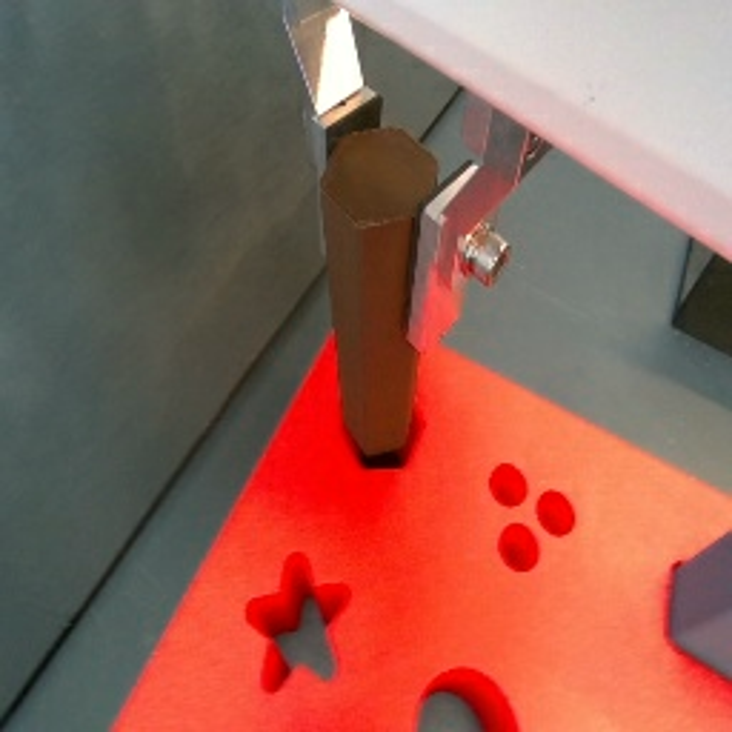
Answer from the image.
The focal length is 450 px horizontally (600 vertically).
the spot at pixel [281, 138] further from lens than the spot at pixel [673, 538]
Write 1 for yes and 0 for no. 1
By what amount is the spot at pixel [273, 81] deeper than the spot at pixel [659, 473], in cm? ~9.6 cm
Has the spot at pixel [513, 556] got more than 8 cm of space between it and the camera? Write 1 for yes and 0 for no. 1
